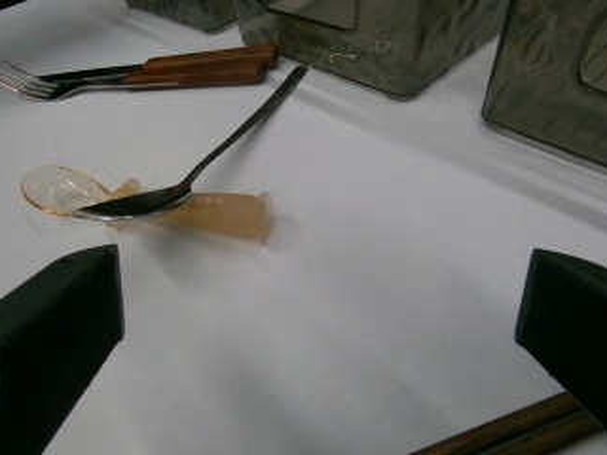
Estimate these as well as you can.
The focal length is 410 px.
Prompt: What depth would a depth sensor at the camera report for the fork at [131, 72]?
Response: 27.5 cm

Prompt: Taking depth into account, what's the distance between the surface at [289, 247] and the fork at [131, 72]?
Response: 19.0 cm

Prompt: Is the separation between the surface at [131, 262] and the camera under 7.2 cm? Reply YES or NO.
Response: NO

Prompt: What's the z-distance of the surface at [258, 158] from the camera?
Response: 21.2 cm

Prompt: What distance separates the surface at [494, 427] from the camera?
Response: 12.0 cm

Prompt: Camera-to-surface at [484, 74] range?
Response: 23.7 cm

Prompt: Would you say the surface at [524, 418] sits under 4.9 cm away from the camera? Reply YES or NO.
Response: NO

